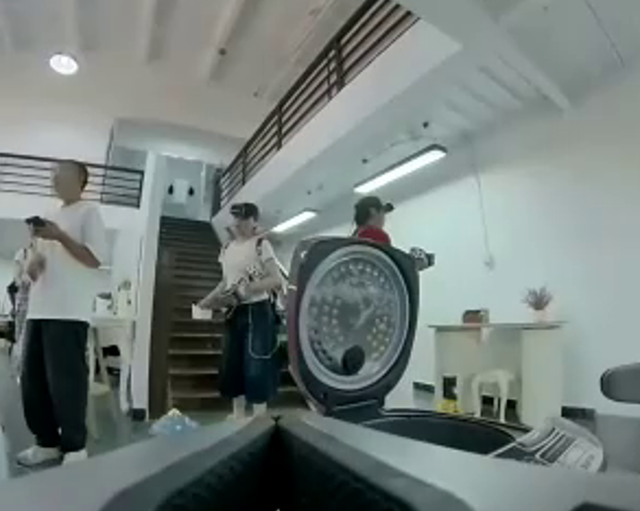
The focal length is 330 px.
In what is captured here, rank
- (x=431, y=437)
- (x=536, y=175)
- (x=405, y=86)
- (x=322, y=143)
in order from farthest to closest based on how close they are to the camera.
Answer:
(x=322, y=143) > (x=536, y=175) > (x=405, y=86) > (x=431, y=437)

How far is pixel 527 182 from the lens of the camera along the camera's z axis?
2593mm

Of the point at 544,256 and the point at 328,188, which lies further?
the point at 328,188

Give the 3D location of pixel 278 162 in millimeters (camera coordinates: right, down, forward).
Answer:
(-484, -1120, 3846)

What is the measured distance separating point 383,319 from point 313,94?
345.9cm

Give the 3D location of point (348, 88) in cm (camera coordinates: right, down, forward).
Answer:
(27.4, -146.1, 272.5)

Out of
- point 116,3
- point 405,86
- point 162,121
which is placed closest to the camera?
point 405,86

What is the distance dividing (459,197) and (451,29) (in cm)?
183.0

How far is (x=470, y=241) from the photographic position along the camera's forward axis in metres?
3.03

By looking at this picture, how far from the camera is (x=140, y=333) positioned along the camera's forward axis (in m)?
2.10

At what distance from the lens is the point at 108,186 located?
4.82m

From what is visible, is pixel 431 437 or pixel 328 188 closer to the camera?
pixel 431 437

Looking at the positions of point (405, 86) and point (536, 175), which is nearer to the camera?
point (405, 86)

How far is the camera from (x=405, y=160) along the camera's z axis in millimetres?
3018

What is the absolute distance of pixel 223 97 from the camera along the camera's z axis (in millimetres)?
6055

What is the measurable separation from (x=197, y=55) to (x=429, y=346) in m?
6.04

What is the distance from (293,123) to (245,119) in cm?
301.4

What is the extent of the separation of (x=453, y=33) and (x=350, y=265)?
1810 millimetres

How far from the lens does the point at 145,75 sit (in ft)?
17.02

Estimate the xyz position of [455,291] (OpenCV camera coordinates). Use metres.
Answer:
(1.312, 0.344, 3.122)

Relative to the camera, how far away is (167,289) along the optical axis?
7.456ft

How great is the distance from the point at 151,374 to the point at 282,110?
3486mm

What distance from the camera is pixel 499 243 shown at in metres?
2.79
